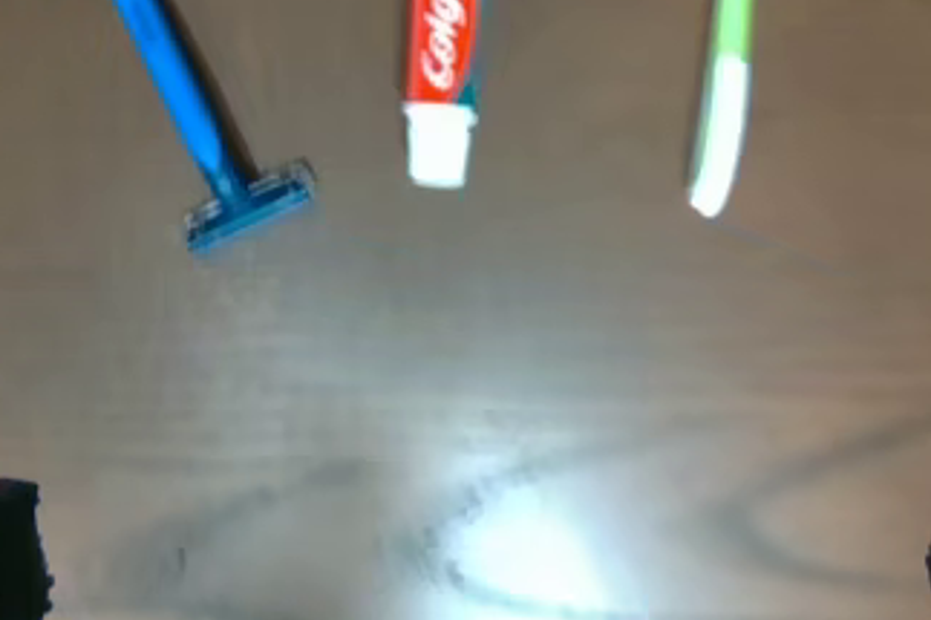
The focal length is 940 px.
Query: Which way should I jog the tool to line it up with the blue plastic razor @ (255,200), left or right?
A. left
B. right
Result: A
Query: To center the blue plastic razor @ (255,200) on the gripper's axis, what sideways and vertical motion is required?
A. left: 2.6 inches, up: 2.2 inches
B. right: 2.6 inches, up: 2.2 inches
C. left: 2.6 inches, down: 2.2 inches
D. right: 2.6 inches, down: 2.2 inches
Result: C
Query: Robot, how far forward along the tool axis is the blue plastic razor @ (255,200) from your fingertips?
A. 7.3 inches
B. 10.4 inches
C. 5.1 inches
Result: A
